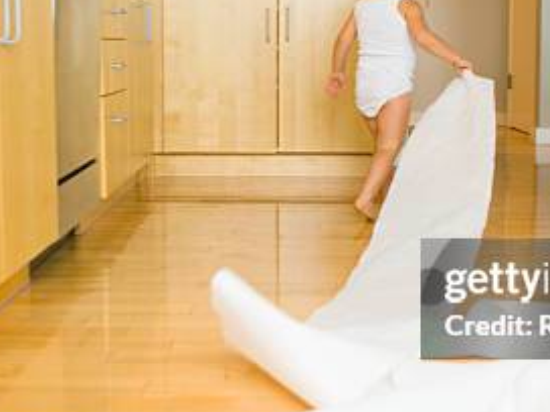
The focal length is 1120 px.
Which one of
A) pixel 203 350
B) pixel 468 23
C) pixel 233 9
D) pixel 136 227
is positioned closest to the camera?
pixel 203 350

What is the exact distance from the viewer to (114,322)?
248 cm

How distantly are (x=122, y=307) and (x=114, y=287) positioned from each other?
9.0 inches

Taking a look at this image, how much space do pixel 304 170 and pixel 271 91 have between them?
1.26 feet

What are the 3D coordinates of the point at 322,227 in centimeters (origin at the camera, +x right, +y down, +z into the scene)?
(16, 7, 372)

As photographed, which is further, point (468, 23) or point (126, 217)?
point (468, 23)

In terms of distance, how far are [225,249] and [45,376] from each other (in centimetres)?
132

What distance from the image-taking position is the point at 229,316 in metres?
2.07

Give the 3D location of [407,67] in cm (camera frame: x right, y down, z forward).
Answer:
(50, -52, 420)

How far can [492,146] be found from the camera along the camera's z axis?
2.92 metres

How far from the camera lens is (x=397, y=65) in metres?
4.17

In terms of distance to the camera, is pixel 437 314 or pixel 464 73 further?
pixel 464 73

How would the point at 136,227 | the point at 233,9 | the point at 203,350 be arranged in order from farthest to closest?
the point at 233,9 > the point at 136,227 > the point at 203,350

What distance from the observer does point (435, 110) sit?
3.09 m

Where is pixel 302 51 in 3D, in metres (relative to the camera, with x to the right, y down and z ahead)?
(0.12, -0.69, 5.00)

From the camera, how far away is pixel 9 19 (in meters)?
2.31

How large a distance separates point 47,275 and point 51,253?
0.93 ft

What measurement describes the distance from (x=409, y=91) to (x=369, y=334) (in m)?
2.14

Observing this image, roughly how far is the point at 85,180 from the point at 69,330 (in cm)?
96

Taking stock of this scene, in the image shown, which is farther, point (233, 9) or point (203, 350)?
point (233, 9)

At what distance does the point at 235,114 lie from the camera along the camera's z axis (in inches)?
198

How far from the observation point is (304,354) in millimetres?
1882

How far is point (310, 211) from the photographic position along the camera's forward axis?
13.4 ft
